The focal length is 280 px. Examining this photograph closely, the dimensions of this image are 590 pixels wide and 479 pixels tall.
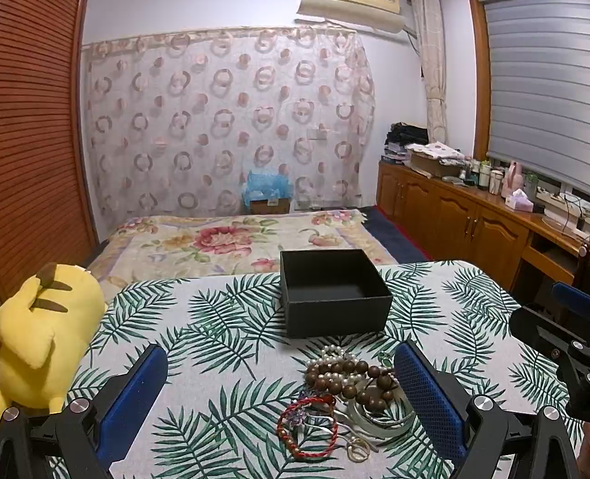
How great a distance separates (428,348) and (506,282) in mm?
1258

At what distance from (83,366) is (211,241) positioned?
103.2 centimetres

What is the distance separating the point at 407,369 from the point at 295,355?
229 millimetres

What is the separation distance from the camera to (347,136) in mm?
2198

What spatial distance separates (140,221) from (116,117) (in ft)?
3.517

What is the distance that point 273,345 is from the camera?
1.045 feet

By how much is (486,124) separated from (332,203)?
1.452 metres

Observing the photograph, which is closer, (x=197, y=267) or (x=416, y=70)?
(x=197, y=267)

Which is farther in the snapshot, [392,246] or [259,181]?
[259,181]

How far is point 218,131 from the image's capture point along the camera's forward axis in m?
1.991

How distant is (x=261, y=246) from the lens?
124.2cm

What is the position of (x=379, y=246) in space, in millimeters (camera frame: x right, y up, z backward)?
(388, -27, -1268)

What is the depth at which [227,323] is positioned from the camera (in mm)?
351

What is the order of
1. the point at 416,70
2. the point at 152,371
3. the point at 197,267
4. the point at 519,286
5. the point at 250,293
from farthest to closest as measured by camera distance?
the point at 416,70 > the point at 519,286 > the point at 197,267 > the point at 250,293 > the point at 152,371

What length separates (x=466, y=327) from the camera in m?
0.343

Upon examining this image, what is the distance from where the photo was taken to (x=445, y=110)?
191.5 cm

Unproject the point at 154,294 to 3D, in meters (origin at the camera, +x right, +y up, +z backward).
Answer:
(-0.221, -0.084, -0.398)

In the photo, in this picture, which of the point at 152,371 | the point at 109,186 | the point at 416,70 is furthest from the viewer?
the point at 416,70

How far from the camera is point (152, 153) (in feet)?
6.232

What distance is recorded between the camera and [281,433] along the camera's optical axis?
8.11 inches

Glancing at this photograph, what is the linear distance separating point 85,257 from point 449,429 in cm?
139.6

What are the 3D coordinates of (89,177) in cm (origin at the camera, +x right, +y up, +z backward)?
(-164.2, 54.8, -180.3)

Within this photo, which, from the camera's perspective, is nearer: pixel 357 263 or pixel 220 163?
pixel 357 263
